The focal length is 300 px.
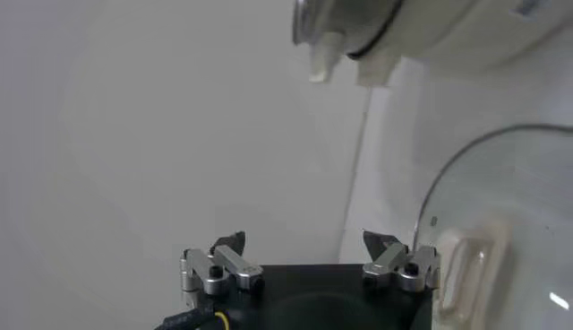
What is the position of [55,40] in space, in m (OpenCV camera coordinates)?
(-0.468, -0.253, 0.582)

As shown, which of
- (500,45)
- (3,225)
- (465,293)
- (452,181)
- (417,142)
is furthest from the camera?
(3,225)

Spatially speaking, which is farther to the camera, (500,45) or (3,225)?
(3,225)

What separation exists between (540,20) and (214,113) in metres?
0.55

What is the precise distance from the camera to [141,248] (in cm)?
69.5

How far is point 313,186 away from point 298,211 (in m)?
0.07

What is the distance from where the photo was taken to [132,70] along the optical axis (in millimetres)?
613

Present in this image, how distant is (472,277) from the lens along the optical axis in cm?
28.6

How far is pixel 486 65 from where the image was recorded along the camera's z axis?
301 mm

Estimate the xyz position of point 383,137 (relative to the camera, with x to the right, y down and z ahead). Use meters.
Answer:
(0.185, -0.059, 0.577)

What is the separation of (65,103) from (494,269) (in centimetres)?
77.6

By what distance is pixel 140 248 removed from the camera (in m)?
0.69

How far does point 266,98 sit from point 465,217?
1.506 feet

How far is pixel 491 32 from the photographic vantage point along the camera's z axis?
252 millimetres

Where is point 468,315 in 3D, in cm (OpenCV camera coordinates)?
(17.2, 14.1, 27.9)

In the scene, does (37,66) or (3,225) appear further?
(3,225)

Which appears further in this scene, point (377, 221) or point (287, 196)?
point (287, 196)

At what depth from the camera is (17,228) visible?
0.64 meters

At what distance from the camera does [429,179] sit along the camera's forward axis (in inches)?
16.06

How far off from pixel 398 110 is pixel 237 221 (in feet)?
1.42

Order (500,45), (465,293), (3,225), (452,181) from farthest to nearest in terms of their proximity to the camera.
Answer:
(3,225) → (452,181) → (465,293) → (500,45)

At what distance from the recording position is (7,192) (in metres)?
0.62

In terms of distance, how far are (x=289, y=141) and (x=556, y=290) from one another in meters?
0.52
